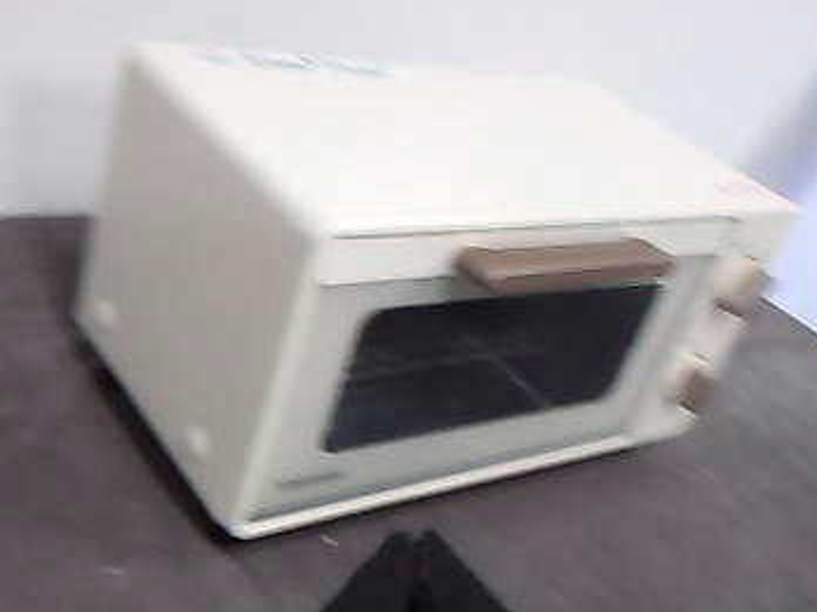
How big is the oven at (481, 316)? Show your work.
Actual span: about 41.5 cm
Edges: (80, 281), (739, 339)
Span in pixels = sqrt((739 - 80)^2 + (339 - 281)^2) = 662 px
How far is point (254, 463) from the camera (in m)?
0.504
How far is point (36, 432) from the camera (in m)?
0.591
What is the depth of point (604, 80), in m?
1.086
